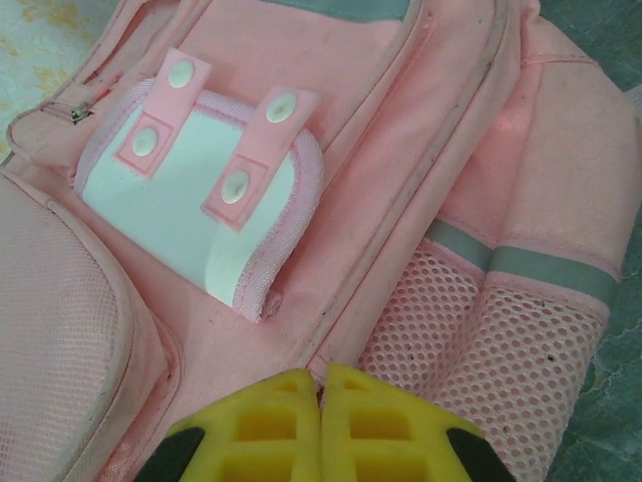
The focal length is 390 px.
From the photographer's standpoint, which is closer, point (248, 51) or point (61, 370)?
point (61, 370)

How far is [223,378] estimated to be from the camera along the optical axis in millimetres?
129

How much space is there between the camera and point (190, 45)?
0.193m

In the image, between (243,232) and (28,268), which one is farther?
(28,268)

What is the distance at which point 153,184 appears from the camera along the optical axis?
161 mm

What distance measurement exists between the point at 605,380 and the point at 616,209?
0.074 metres

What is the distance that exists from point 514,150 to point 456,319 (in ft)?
0.209

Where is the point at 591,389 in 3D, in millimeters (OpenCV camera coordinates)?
(103, 58, 150)

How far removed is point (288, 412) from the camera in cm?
7.1

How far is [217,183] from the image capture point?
0.148 meters

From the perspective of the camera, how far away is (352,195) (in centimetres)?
13.1

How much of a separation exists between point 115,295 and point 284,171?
0.072m

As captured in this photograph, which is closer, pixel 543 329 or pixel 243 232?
pixel 543 329

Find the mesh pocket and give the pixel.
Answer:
(502, 331)

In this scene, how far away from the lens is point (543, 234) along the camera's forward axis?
0.395ft

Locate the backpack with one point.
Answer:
(402, 132)

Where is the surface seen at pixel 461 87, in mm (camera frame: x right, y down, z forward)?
(46, -50, 130)

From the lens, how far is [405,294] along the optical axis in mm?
130

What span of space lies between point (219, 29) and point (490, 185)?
0.147m
